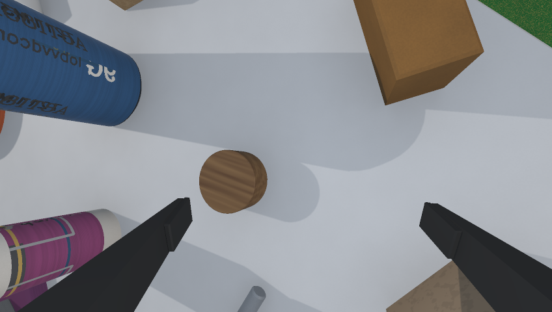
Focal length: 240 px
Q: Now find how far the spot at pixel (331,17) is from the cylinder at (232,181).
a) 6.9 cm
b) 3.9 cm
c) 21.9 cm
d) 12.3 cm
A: d) 12.3 cm
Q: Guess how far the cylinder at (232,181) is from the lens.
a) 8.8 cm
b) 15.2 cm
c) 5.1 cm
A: b) 15.2 cm
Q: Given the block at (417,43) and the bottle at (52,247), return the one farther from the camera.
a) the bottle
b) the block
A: a) the bottle
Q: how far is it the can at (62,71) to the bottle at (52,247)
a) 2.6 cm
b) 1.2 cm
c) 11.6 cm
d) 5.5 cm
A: c) 11.6 cm
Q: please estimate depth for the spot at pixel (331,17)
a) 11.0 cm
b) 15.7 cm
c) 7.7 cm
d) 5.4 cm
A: b) 15.7 cm
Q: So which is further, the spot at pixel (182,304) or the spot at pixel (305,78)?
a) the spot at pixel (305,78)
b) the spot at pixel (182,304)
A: b) the spot at pixel (182,304)
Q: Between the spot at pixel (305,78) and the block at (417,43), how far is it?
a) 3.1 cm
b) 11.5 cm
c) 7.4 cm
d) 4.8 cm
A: c) 7.4 cm
